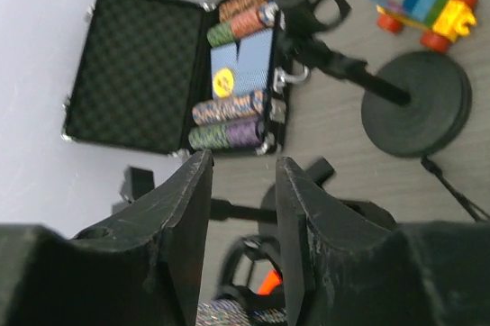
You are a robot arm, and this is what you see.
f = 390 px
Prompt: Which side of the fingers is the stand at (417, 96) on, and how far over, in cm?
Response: Right 16.8 cm.

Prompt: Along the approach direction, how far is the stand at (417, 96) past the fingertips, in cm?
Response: About 17.9 cm.

